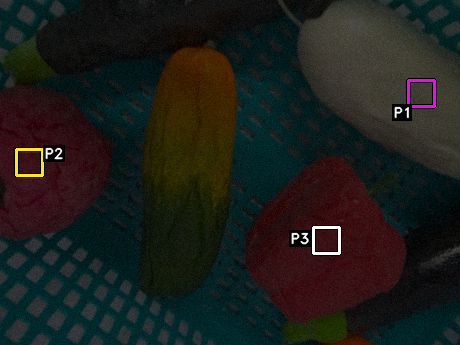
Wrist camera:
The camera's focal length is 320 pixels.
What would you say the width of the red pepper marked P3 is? 6.6 centimeters
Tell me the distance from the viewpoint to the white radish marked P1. 14.3 centimeters
